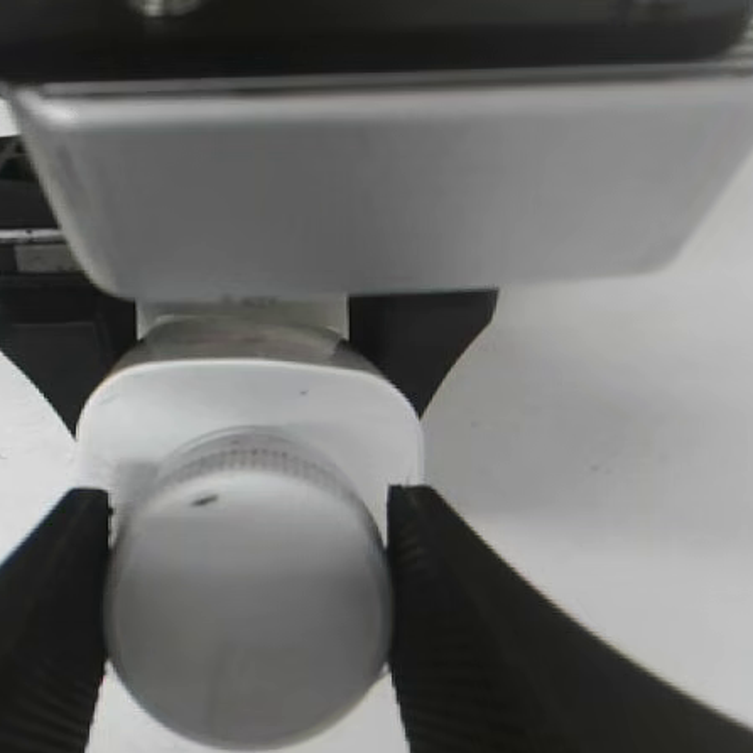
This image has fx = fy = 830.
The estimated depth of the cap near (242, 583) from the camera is 10 cm.
